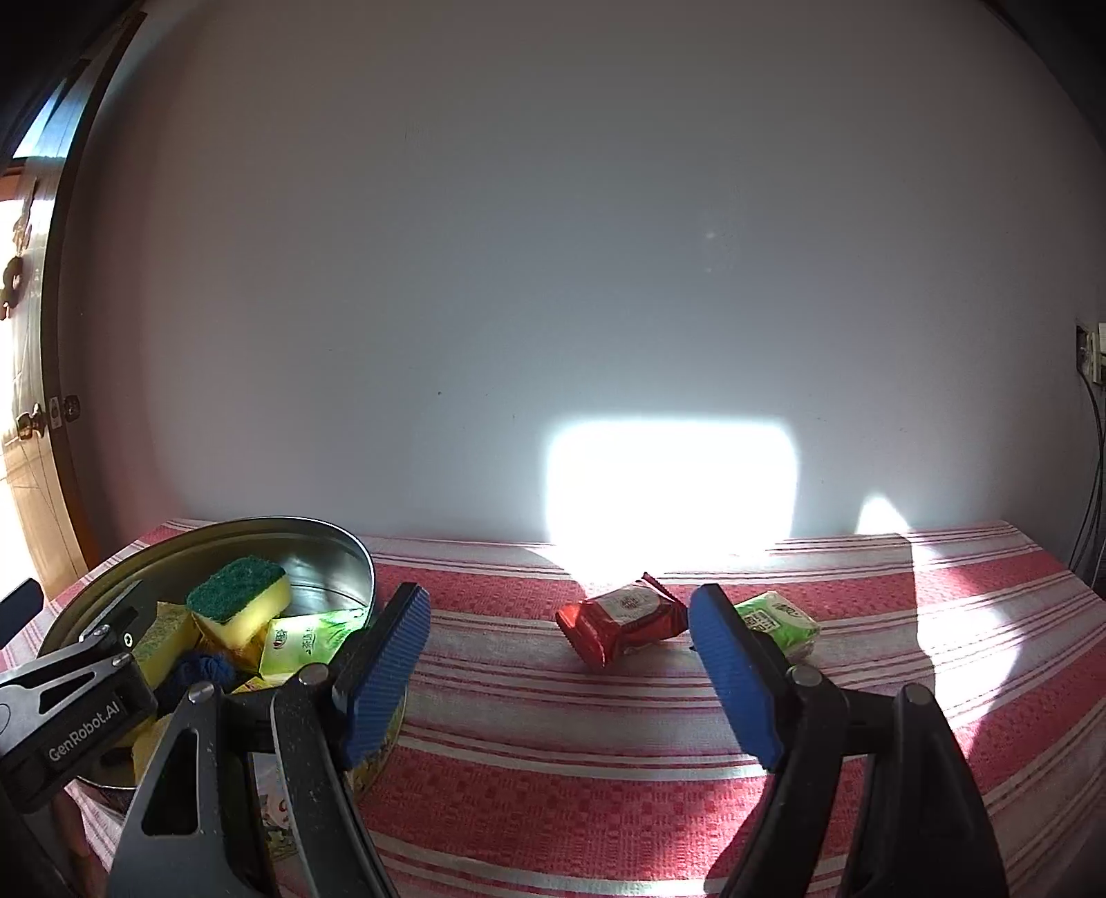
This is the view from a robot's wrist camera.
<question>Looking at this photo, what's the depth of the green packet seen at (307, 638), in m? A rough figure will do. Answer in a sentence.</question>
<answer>The camera is separated from the green packet seen at (307, 638) by 0.20 meters.</answer>
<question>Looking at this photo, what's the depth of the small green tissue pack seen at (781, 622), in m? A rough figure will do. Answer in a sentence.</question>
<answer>The camera is separated from the small green tissue pack seen at (781, 622) by 0.22 meters.</answer>
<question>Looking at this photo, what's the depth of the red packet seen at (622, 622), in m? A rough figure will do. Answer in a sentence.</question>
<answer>The camera is separated from the red packet seen at (622, 622) by 0.23 meters.</answer>
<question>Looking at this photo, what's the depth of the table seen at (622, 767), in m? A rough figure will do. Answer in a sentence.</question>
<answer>The camera is separated from the table seen at (622, 767) by 0.18 meters.</answer>
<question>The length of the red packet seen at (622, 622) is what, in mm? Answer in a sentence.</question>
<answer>The true length of the red packet seen at (622, 622), not its pixel size, is 69 millimeters.</answer>
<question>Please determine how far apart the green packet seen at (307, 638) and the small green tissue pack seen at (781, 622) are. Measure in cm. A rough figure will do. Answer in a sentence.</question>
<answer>The green packet seen at (307, 638) and the small green tissue pack seen at (781, 622) are 27 centimeters apart.</answer>
